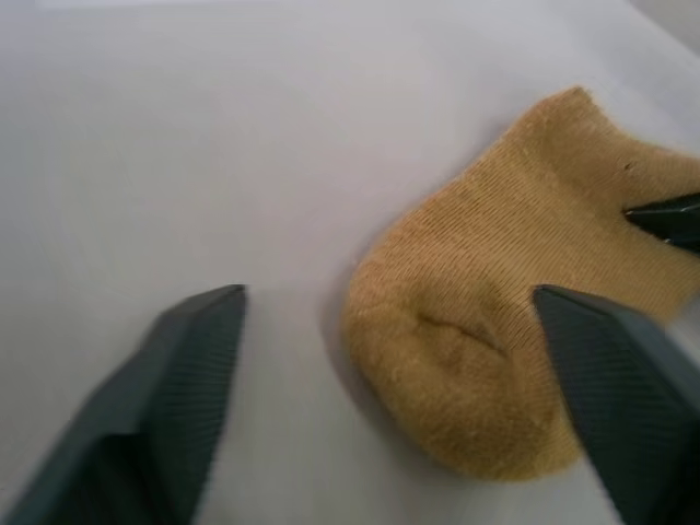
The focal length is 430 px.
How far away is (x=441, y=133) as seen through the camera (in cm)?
16.4

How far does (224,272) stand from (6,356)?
0.047m

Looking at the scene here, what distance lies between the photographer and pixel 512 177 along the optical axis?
15.2 centimetres

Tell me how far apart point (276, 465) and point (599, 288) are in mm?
113

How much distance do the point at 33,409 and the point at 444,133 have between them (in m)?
0.149

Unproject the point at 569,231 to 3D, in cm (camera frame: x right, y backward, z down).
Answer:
(7.5, -14.9, -1.2)

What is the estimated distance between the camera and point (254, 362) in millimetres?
97

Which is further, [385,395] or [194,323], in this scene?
[385,395]

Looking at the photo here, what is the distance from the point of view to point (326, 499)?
3.37 inches

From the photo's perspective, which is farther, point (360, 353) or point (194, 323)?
point (360, 353)

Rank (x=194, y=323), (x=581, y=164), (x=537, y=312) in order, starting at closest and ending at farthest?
(x=194, y=323), (x=537, y=312), (x=581, y=164)

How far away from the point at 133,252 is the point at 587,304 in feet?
0.334

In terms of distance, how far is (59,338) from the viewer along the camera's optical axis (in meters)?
0.090

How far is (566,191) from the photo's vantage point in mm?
159

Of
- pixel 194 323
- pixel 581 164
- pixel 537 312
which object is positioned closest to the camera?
pixel 194 323

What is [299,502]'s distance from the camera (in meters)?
0.084

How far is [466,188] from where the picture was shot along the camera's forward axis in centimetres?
14.2

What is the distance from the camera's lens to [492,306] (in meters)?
0.116

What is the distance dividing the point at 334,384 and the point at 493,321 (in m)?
0.046

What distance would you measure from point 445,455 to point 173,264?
7.8 cm

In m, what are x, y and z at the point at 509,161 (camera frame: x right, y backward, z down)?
(0.057, -0.156, -0.038)

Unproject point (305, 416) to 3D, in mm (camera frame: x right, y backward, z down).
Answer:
(-10, -93, 33)

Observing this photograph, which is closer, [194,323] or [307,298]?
[194,323]
